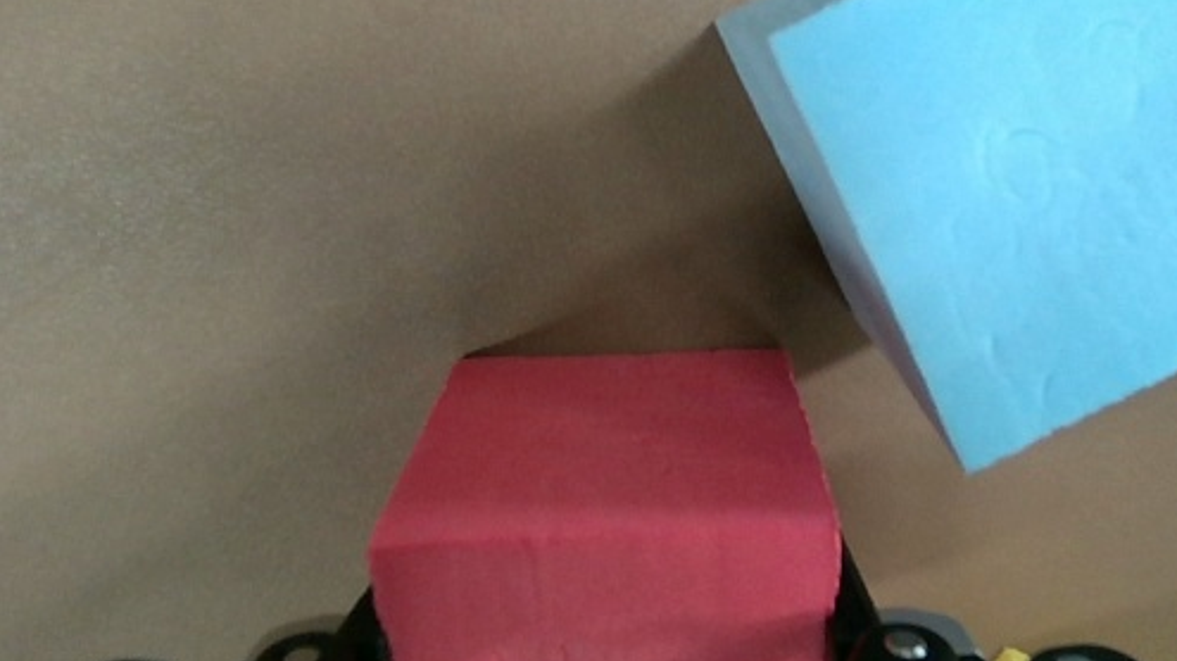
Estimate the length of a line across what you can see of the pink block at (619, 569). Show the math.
Actual span ~ 5.9 cm
Edges: (372, 569), (838, 569)
Span in pixels = 838 - 372 = 466 px
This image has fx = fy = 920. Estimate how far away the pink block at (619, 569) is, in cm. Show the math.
Distance from the camera = focal length * actual span / span in pixels = 920 * 5.9 / 466 = 11.6 cm
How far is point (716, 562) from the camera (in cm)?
11.5
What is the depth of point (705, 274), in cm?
16.8
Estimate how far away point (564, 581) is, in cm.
11.5
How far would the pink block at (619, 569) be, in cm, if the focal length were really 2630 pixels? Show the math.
Distance from the camera = focal length * actual span / span in pixels = 2630 * 5.9 / 466 = 33.3 cm
